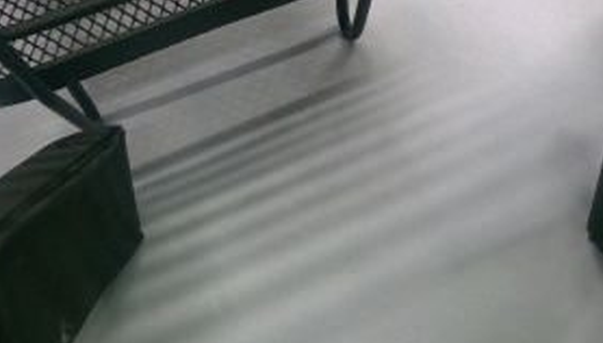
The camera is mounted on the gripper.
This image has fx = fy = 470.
**Relative to the camera, is the spot at (50, 257) farther off than the spot at (298, 274)? (yes/no)**
No.

**From where this photo was taken, how far away is the spot at (556, 231)? Report lengths in cm.**
Around 9.7 centimetres.

**What distance is the spot at (332, 174) from the camera at? Report lengths in cm.**
Around 10.4 centimetres.

**If I'm looking through this camera, how far away is the spot at (98, 107)? Report lengths in cm.**
Around 11.4 centimetres.

**The spot at (118, 294) vs the spot at (434, 7), which is nearer the lens?**
The spot at (118, 294).

